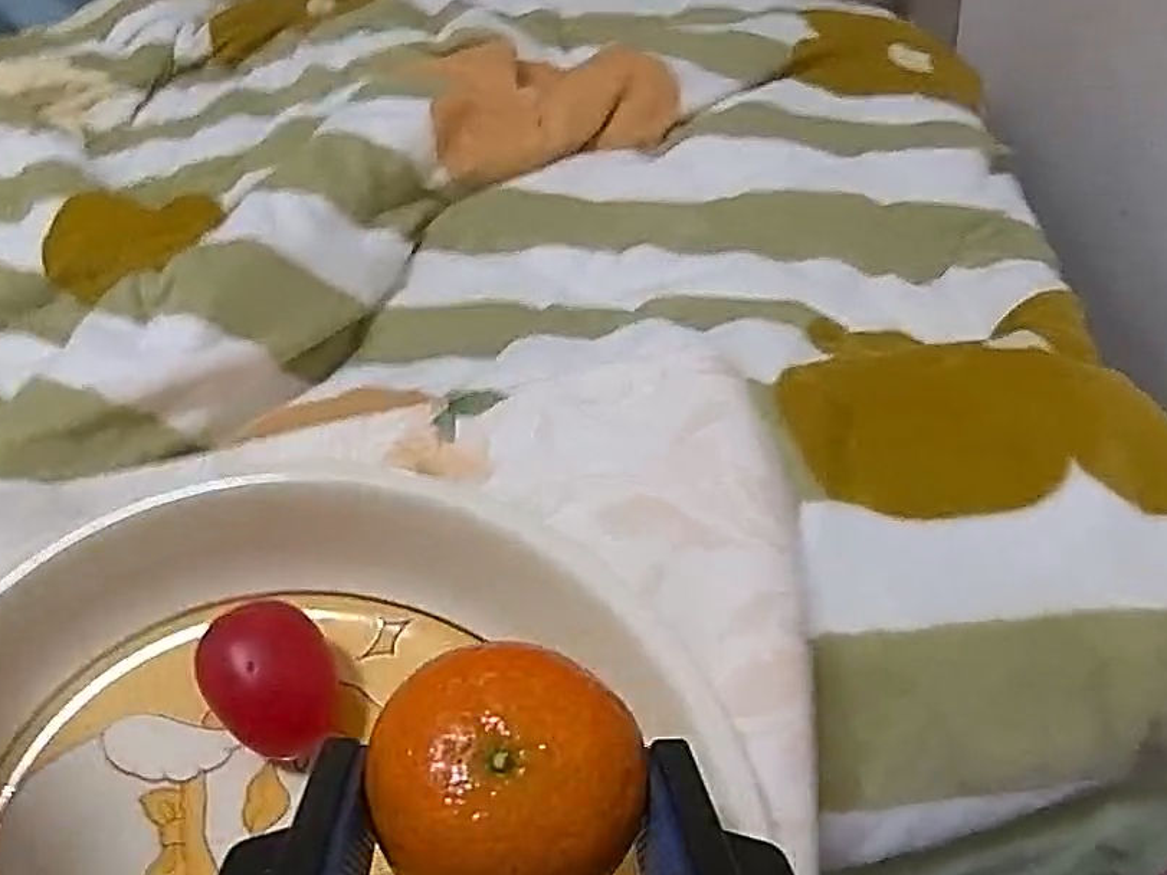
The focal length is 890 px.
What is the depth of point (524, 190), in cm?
63.7
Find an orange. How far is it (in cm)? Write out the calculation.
Location: (508, 767)
Edges: (366, 784), (645, 784)
Size in the image = 645 − 366 = 279 px
Physical size ≈ 3.5 cm
Depth = focal length × physical size ÷ size in the image = 890 × 3.5 ÷ 279 = 11.2 cm
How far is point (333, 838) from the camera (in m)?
0.09
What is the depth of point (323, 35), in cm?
81.3
